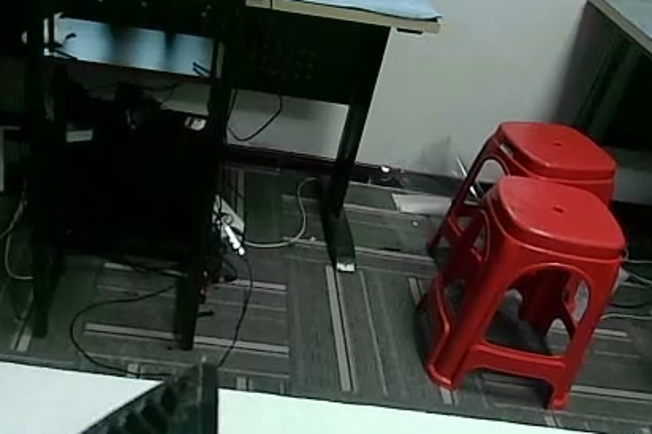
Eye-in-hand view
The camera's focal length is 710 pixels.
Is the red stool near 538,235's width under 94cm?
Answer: Yes
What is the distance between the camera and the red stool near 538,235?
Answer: 152.9cm
